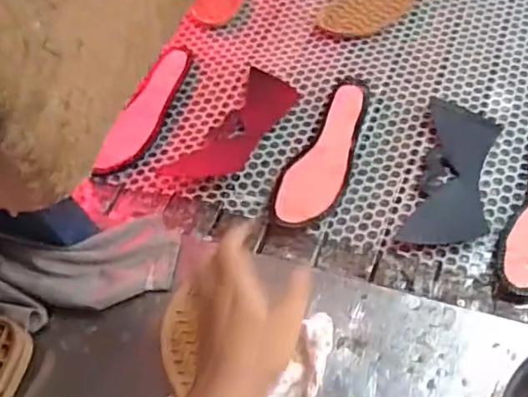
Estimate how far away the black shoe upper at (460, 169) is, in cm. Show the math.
Endpoints: (454, 103), (418, 246)
Real size ≈ 17.7 cm
Size in the image = √((454 − 418)² + (246 − 103)²) = 147 px
Focal length ≈ 550 px
Depth = focal length × real size ÷ size in the image = 550 × 17.7 ÷ 147 = 66.2 cm
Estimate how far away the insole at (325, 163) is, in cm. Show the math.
Endpoints: (364, 86), (288, 227)
Real size ≈ 19.8 cm
Size in the image = √((364 − 288)² + (227 − 86)²) = 160 px
Depth = focal length × real size ÷ size in the image = 550 × 19.8 ÷ 160 = 68.1 cm
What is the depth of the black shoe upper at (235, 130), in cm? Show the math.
Endpoints: (277, 77), (182, 183)
Real size ≈ 18.2 cm
Size in the image = √((277 − 182)² + (183 − 77)²) = 142 px
Depth = focal length × real size ÷ size in the image = 550 × 18.2 ÷ 142 = 70.5 cm
